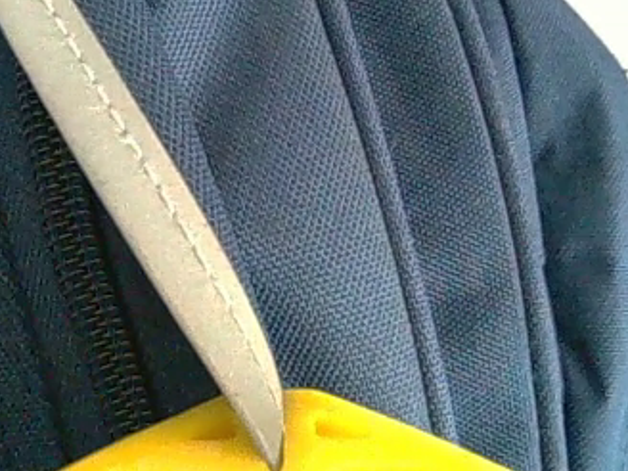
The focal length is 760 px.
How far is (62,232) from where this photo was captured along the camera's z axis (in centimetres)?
9.1

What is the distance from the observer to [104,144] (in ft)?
0.254

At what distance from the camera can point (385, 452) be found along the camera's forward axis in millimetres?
77

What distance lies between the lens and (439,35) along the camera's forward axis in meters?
0.114

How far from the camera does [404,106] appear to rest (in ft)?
0.374

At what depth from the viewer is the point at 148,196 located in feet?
0.253

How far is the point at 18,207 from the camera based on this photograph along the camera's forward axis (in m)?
0.091

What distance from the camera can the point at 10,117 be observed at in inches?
3.59

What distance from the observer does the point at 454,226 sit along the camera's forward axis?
4.48 inches

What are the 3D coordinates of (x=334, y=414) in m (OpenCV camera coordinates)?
(0.002, 0.020, 0.087)

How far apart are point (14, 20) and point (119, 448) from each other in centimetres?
4.6

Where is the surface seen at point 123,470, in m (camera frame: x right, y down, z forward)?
(-0.018, 0.022, 0.073)

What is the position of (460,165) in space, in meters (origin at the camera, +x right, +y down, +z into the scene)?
(0.022, -0.011, 0.114)
